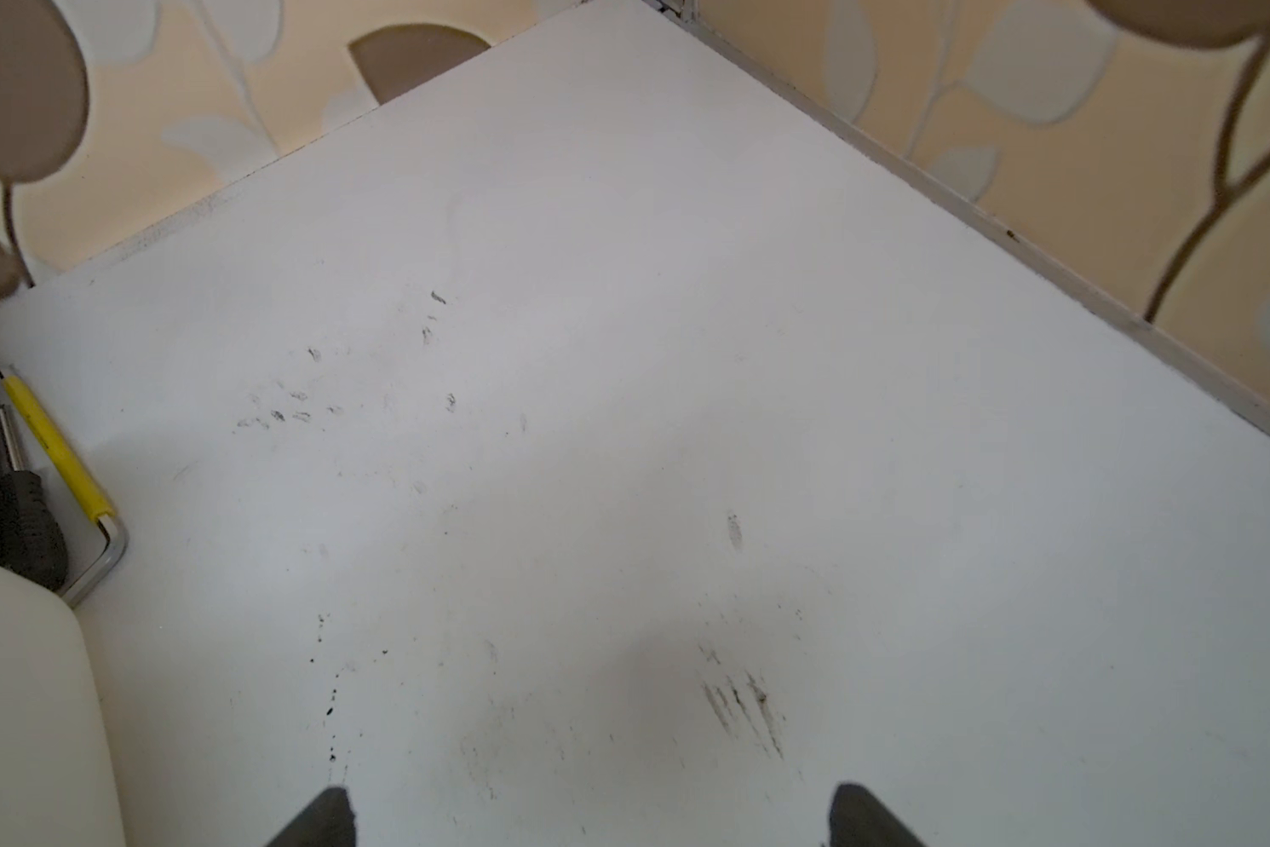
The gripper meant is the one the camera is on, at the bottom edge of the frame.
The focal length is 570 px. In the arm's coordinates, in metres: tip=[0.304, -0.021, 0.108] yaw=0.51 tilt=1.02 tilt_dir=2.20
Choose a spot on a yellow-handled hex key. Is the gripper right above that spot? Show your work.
Yellow-handled hex key: at (91, 499)
Going straight down, the gripper lands at: (648, 845)
Gap right in the image ≈ -0.261 m
Gap up in the image ≈ 0.134 m
Image right, in the arm's axes = (cos(yaw), sin(yaw)) = (cos(0.51), sin(0.51)) = (0.873, 0.488)
Image up, in the arm's axes = (-sin(yaw), cos(yaw)) = (-0.488, 0.873)
Move = gap right × image right + gap up × image up = -0.261 × (0.873, 0.488) + 0.134 × (-0.488, 0.873) = (-0.293, -0.010) m
New position = tip + move = (0.304, -0.021) + (-0.293, -0.010) = (0.011, -0.031) m
Distance to move = √((-0.293)² + (-0.010)²) = 0.293 m
Lined up (within 0.02 m)? 0.293 ≥ 0.02, so no
